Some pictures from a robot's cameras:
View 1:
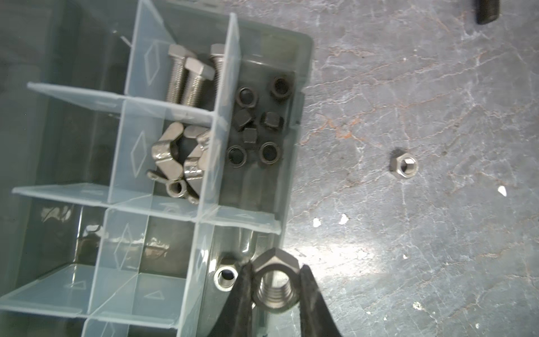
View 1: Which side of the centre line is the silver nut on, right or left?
Right.

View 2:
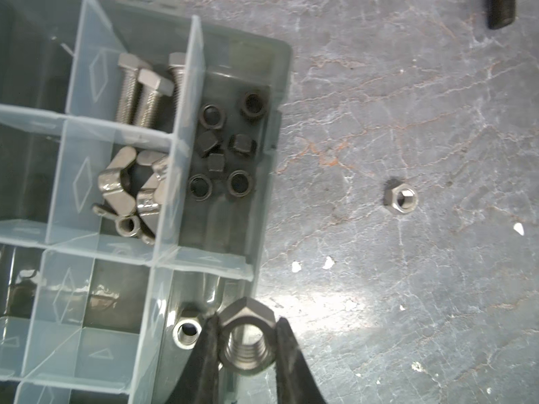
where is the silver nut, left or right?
Right.

